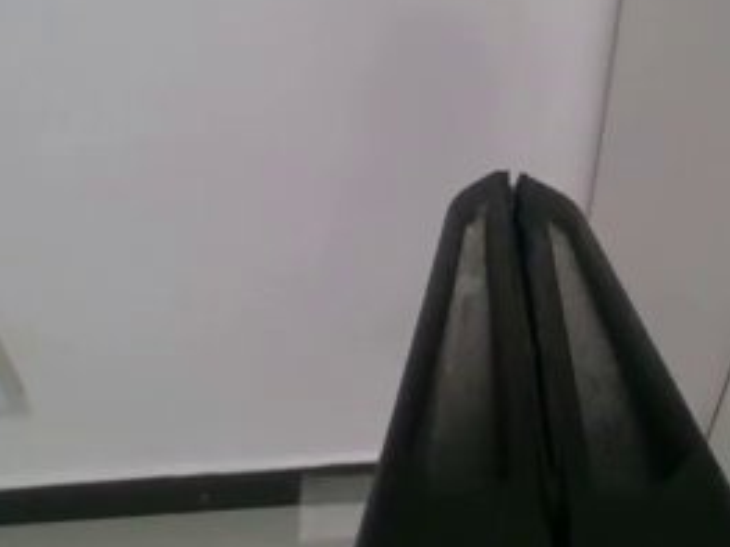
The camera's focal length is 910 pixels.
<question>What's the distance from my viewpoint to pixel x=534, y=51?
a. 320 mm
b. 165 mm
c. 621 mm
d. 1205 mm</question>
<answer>c.</answer>
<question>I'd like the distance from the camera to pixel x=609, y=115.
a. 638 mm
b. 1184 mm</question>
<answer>a.</answer>
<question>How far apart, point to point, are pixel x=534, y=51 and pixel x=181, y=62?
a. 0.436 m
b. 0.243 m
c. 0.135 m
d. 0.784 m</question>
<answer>b.</answer>
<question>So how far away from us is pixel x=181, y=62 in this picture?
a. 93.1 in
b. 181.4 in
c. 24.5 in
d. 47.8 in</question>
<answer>c.</answer>
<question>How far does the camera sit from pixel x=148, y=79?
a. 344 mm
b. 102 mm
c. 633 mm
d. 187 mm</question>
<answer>c.</answer>
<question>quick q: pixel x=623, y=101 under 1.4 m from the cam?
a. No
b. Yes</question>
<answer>b.</answer>
